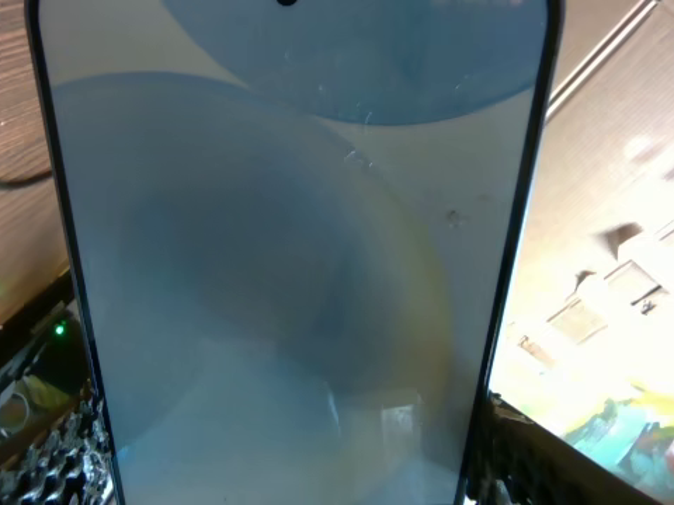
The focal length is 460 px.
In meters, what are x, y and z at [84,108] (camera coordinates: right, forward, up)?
(-0.039, 0.067, 0.022)

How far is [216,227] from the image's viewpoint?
0.247 feet

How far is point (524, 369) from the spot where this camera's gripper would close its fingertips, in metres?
1.081

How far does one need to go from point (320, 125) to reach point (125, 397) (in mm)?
64

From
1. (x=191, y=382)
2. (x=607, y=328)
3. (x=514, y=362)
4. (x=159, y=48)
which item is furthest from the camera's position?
(x=514, y=362)

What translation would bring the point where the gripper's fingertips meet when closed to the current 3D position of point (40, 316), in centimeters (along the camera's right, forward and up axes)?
(-26.3, 29.9, -2.5)

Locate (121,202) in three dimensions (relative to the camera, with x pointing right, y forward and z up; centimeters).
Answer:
(-3.6, 7.3, 0.8)

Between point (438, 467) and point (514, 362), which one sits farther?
point (514, 362)

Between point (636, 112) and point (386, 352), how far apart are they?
2.761 feet

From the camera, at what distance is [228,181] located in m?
0.073

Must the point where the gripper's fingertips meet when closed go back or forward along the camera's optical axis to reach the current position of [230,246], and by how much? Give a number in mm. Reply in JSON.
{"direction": "back", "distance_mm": 18}

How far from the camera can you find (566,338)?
0.998m

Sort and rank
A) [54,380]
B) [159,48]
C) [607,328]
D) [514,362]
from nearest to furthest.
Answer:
1. [159,48]
2. [54,380]
3. [607,328]
4. [514,362]

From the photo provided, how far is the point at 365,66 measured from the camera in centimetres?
6.8

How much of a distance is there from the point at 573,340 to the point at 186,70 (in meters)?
1.085

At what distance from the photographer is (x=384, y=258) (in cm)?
7.9

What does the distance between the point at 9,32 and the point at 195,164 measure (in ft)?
0.643

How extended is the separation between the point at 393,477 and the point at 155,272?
0.206ft

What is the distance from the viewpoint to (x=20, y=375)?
37.0 centimetres

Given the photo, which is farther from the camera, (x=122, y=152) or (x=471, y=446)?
(x=471, y=446)

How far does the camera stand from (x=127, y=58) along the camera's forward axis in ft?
0.214

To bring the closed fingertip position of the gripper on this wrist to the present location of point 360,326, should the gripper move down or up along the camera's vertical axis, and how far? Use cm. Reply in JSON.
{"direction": "up", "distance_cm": 2.1}

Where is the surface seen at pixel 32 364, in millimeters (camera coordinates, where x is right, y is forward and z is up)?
(-267, 375, -98)

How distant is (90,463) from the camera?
80 mm

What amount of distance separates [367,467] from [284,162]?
6.4 centimetres

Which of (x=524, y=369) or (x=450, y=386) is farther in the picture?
(x=524, y=369)

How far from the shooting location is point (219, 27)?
0.064 meters
